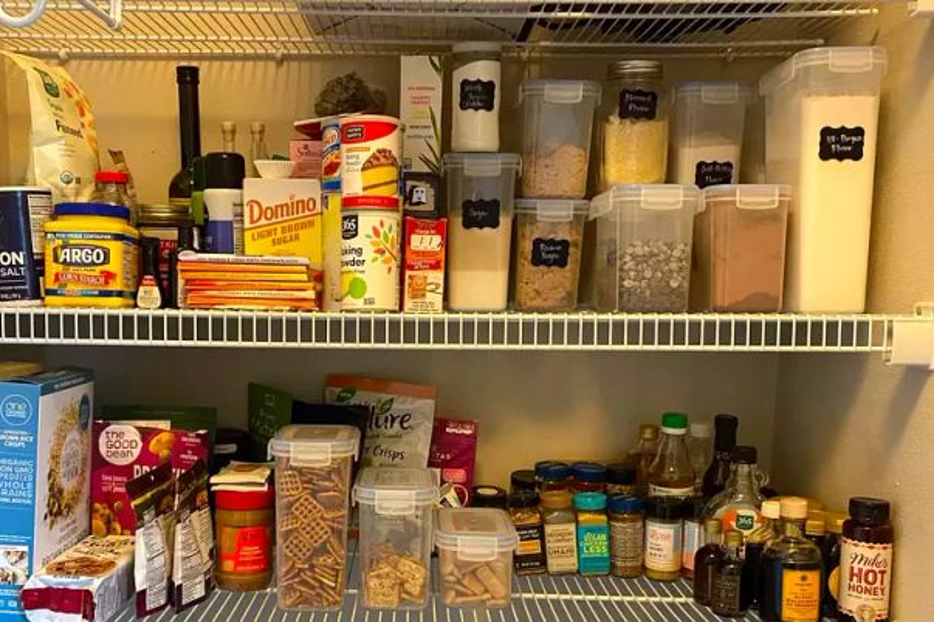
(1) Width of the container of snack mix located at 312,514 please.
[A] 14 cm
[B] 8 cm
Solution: B
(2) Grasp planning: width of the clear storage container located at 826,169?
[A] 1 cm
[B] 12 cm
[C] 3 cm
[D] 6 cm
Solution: B
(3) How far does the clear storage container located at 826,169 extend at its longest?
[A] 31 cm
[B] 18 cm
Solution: A
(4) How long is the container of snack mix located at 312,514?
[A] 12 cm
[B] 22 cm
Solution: B
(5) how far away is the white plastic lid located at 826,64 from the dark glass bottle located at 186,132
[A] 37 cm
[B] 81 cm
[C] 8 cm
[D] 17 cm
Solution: B
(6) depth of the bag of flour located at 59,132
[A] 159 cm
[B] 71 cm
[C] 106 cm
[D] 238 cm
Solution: A
